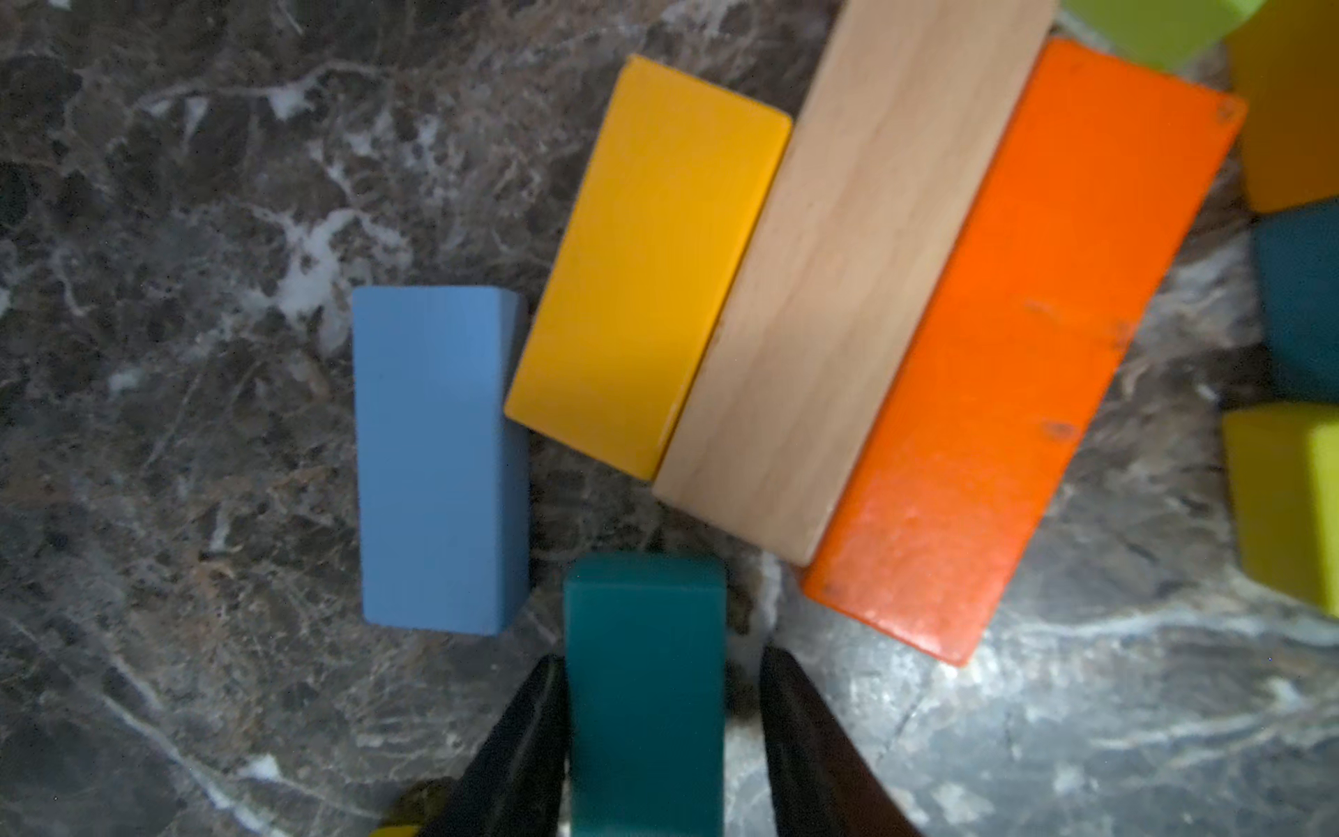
### Depth reading at the teal block at (646, 689)?
Roughly 0.084 m.

### Teleop here, how wide is the light blue block at (434, 457) so I can set the jaws?
Roughly 0.031 m.

### Actual length of the light blue block at (434, 457), please.
Roughly 0.060 m.

### How far into the scene is the light blue block at (434, 457), counting from the camera?
Roughly 0.086 m.

